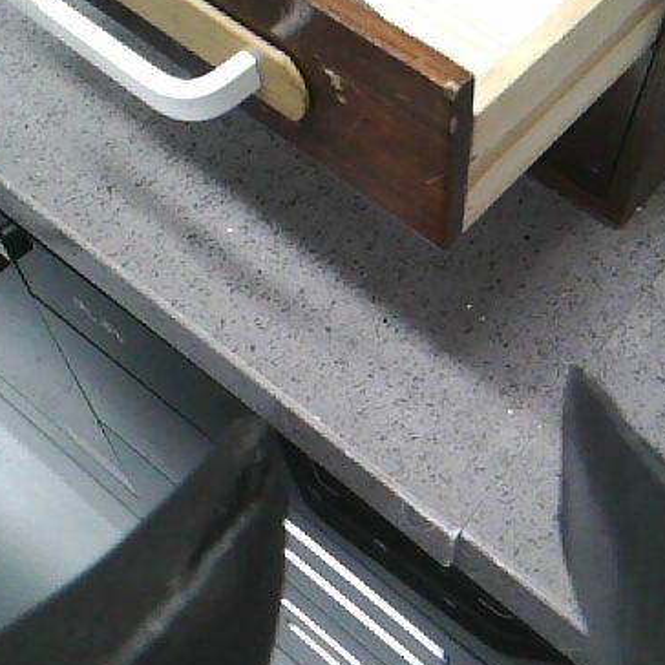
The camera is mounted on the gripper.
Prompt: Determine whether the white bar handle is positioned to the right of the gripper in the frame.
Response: No

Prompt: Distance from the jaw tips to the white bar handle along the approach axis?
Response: 183mm

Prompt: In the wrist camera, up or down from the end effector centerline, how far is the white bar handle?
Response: 10mm up

